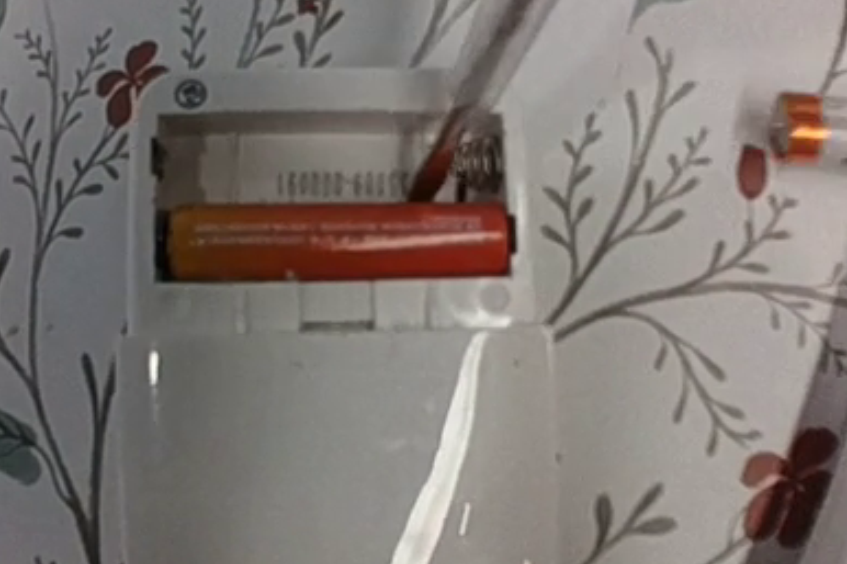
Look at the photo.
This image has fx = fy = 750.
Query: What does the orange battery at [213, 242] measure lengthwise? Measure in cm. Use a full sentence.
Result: The longest visible dimension of the orange battery at [213, 242] is 4.4 cm.
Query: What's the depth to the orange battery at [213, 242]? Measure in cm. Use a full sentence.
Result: Judging by eye, the orange battery at [213, 242] is 9.0 cm from the camera.
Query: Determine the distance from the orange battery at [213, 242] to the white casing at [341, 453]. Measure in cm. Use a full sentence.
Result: The distance of the orange battery at [213, 242] from the white casing at [341, 453] is about 3.0 cm.
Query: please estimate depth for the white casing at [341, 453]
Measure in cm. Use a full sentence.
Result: Judging by eye, the white casing at [341, 453] is 8.6 cm from the camera.
